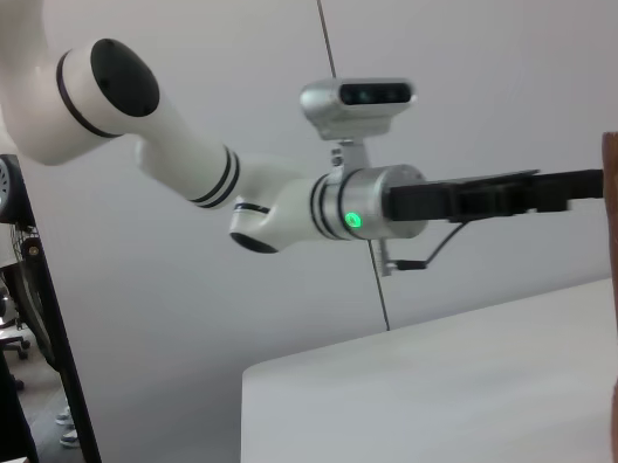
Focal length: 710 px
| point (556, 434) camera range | 21 in |
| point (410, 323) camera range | 36 in |
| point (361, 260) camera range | 35 in |
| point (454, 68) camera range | 35 in |
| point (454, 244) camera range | 36 in |
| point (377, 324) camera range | 35 in |
